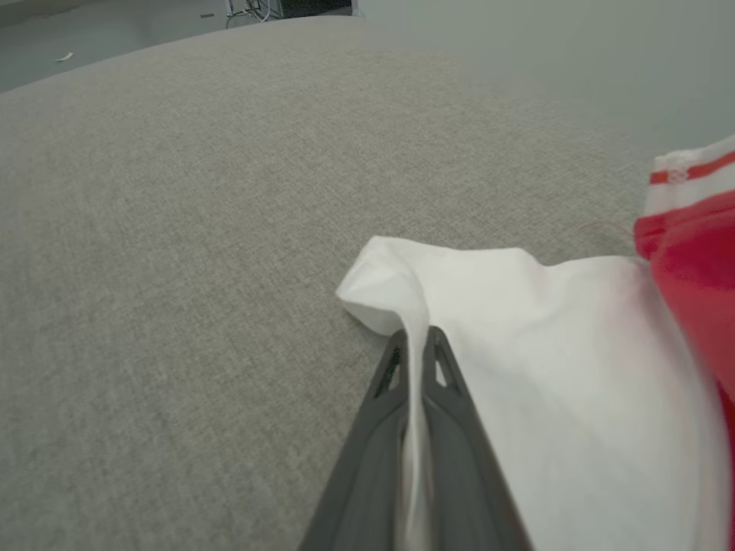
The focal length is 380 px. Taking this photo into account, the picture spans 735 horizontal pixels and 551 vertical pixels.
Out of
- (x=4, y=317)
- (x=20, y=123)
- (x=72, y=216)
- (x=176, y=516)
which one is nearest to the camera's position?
(x=176, y=516)

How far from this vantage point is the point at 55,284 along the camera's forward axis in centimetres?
18.3

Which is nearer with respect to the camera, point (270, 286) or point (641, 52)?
point (270, 286)

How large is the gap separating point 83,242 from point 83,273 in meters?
0.02

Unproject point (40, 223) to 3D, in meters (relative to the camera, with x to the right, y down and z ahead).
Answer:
(-0.175, -0.028, 0.216)

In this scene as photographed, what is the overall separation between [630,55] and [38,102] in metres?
0.54

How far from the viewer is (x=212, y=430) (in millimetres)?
131

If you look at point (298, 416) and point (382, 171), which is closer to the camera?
point (298, 416)

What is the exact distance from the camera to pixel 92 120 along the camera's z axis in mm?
305

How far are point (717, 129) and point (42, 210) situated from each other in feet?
1.76

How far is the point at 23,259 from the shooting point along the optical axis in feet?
0.65

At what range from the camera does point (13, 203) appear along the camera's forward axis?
0.761 feet

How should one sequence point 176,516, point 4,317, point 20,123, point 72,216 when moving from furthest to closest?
point 20,123, point 72,216, point 4,317, point 176,516

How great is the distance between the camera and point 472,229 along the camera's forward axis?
19.4 cm

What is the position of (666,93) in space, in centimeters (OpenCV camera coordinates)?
(29.9, -18.4, 34.0)

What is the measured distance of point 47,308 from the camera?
17.3 cm

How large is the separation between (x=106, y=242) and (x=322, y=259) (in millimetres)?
110

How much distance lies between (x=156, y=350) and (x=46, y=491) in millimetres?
52

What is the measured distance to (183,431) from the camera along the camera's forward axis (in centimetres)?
13.1

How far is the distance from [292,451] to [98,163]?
0.24m

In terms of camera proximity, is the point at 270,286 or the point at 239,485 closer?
the point at 239,485

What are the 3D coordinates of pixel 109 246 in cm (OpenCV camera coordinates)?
(-12.8, -1.5, 19.9)

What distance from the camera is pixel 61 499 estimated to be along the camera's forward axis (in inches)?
4.69
